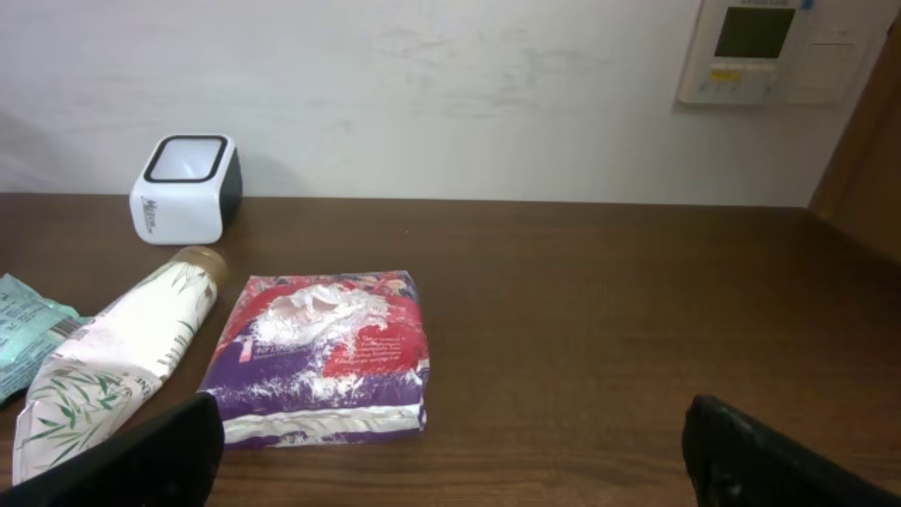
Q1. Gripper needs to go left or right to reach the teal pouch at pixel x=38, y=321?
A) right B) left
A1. B)

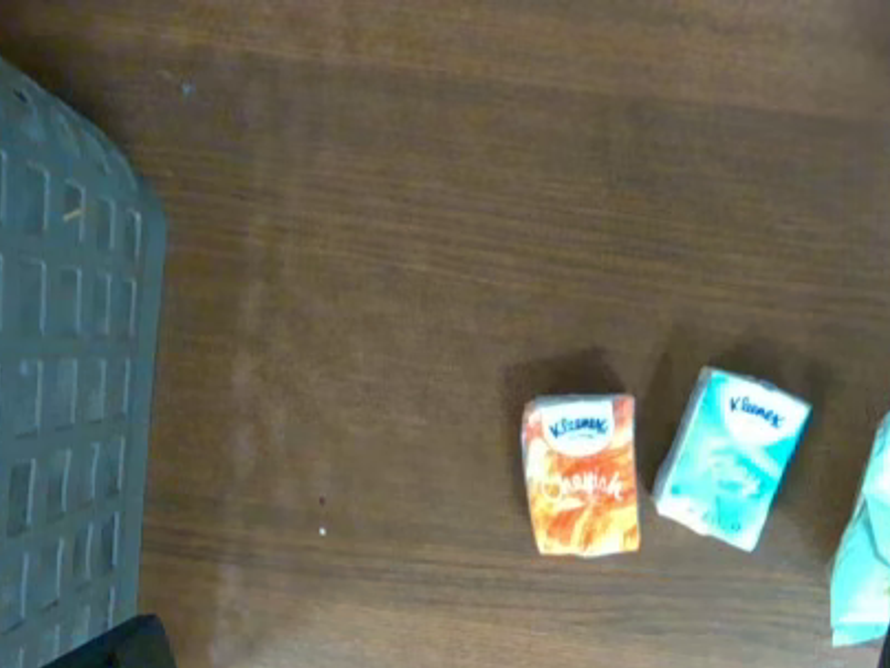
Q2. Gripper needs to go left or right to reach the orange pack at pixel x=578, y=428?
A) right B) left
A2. A)

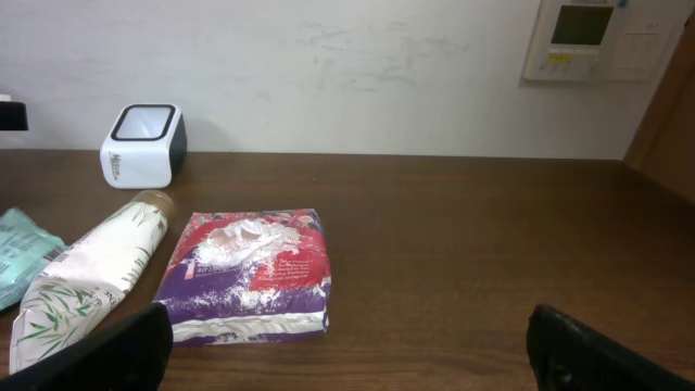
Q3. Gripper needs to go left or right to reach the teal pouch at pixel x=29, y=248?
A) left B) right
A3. A)

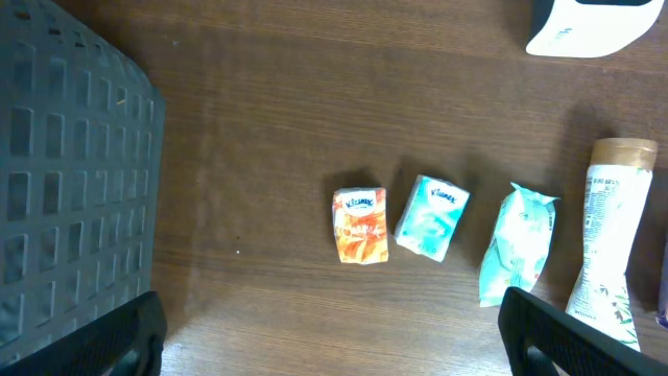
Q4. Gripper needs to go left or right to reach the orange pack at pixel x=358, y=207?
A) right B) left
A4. A)

